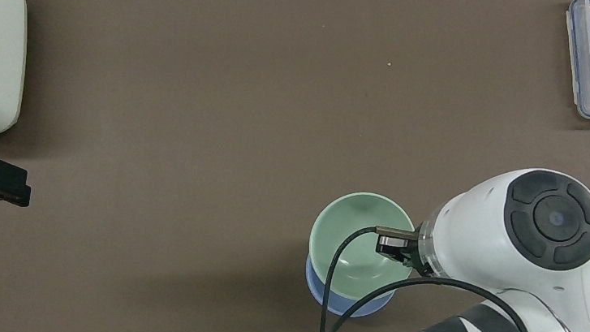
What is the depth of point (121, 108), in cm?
87.7
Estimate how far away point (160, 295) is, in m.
0.84
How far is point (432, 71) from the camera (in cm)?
88.4
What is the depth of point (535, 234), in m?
0.36
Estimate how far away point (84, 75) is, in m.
0.88
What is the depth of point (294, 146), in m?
0.88
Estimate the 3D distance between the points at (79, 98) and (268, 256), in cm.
39.1
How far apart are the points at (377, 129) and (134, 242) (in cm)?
41.3
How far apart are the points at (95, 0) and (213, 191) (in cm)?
36.7
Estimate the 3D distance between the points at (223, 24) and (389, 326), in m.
0.54
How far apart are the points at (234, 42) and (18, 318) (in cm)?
53.8
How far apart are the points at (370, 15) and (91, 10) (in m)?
0.45
